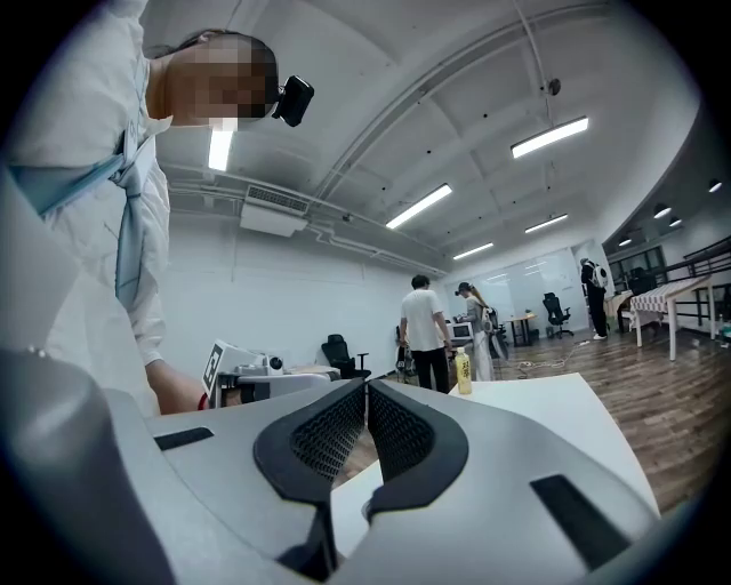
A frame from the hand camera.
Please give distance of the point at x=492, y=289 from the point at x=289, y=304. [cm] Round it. about 533 centimeters
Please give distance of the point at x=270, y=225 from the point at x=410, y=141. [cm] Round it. about 235 centimeters
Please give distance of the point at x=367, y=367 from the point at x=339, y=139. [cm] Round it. about 370 centimeters
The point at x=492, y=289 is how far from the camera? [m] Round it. about 4.50 meters
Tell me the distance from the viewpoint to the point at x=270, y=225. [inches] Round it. about 88 inches
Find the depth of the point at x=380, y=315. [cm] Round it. about 382 centimeters
